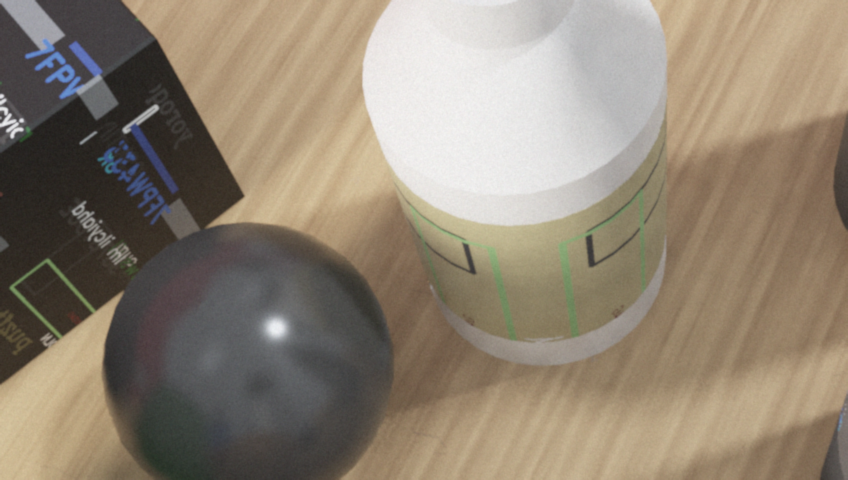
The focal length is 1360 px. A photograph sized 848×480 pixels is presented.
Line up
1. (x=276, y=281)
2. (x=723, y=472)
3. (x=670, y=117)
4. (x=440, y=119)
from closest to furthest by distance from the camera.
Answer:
(x=440, y=119) < (x=276, y=281) < (x=723, y=472) < (x=670, y=117)

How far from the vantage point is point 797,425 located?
322 millimetres

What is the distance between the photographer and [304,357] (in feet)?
0.935

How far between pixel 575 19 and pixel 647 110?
1.00 inches

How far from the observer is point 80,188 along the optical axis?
327 millimetres

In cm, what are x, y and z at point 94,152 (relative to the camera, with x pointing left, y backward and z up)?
(7.8, -32.1, 2.1)

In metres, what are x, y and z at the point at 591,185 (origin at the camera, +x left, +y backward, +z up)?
(-0.033, -0.265, 0.011)

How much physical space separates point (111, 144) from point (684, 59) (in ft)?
0.514

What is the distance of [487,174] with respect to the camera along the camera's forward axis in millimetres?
260

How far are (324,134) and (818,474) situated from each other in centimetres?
16.0

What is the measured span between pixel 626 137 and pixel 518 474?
0.102 m

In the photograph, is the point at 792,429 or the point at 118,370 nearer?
the point at 118,370

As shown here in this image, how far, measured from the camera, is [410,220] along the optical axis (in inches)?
11.93

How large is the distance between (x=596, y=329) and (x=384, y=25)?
9.5cm

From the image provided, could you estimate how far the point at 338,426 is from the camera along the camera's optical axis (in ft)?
0.956

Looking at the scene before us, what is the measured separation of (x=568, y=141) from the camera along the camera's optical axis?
25.7cm

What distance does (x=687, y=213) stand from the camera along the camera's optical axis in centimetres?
35.2

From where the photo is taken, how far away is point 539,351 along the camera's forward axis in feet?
1.086

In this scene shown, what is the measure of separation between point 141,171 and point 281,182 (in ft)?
0.161

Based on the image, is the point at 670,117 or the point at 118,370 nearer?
the point at 118,370

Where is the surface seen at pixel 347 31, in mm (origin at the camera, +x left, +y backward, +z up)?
(22, -395, 61)

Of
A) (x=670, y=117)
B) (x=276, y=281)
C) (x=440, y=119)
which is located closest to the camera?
(x=440, y=119)
